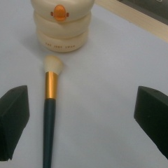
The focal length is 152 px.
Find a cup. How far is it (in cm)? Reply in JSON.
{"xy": [61, 24], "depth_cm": 23.5}
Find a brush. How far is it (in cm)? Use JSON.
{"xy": [50, 105], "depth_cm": 21.1}
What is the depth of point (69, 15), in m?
0.220
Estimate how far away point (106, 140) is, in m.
0.204
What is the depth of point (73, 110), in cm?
22.7
